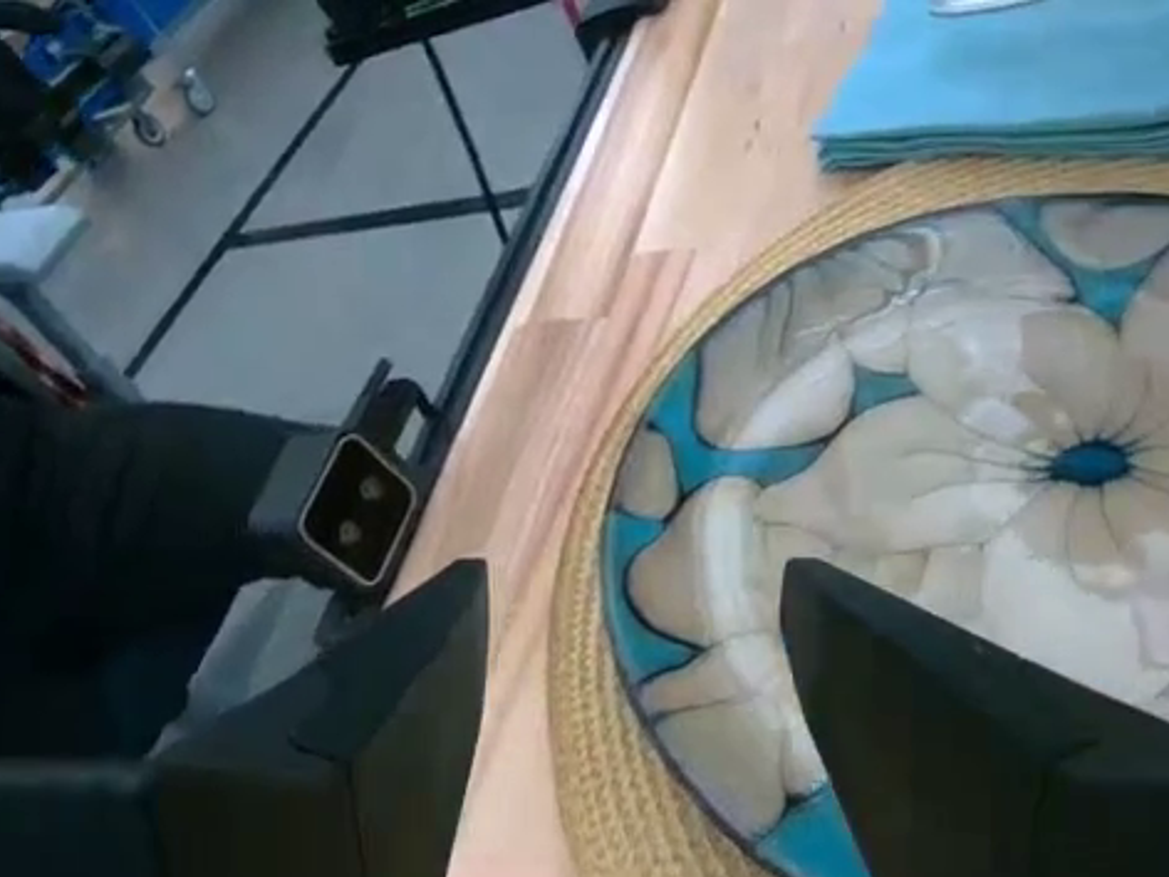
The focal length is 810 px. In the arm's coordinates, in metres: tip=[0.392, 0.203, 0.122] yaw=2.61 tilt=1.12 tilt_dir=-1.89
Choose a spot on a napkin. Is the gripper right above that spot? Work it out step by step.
Napkin: pixel (1090, 78)
Where the gripper would land: (789, 809)
Error right in the image ~ 0.148 m
Error up in the image ~ 0.222 m
Image right, in the arm's axes = (cos(yaw), sin(yaw)) = (cos(2.61), sin(2.61)) = (-0.862, 0.507)
Image up, in the arm's axes = (-sin(yaw), cos(yaw)) = (-0.507, -0.862)
Move = error right * image right + error up * image up = 0.148 * (-0.862, 0.507) + 0.222 * (-0.507, -0.862) = (-0.240, -0.116) m
Target = tip + move = (0.392, 0.203) + (-0.240, -0.116) = (0.152, 0.087) m
Distance to move = sqrt((-0.240)**2 + (-0.116)**2) = 0.267 m
Lined up (within 0.02 m)? 0.267 >= 0.02, so no
